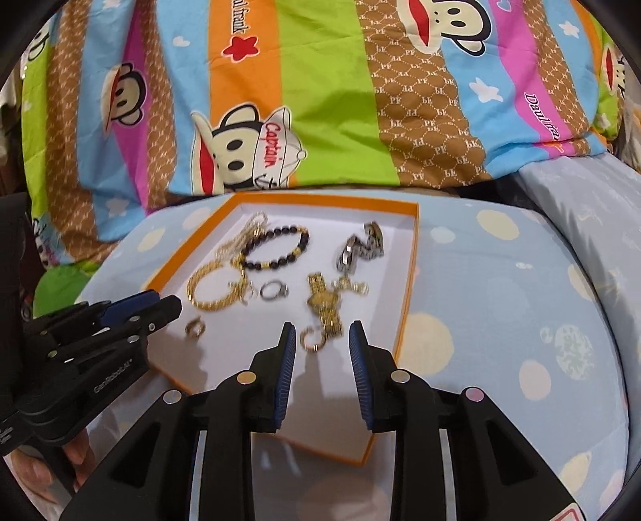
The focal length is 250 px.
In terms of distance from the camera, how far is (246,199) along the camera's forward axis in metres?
0.28

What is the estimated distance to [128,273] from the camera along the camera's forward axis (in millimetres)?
257

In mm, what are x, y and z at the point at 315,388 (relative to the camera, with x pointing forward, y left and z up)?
(140, 4, -73)

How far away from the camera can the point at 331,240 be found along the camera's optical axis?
233 millimetres

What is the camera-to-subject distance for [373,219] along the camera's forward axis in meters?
0.24

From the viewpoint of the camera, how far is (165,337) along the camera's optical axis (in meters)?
0.18

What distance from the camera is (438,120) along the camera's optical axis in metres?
0.30

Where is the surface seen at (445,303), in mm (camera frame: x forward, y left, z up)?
(165, -91, -25)

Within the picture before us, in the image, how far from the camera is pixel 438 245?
0.683 ft

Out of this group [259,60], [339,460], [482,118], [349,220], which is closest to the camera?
[339,460]

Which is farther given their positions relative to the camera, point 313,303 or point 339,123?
point 339,123

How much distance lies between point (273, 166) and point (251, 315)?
10.54 inches

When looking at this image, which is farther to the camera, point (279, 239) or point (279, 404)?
point (279, 239)

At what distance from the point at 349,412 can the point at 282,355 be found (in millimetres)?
67

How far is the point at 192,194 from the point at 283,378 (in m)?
0.43

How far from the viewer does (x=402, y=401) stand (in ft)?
0.22

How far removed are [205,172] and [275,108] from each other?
0.17m

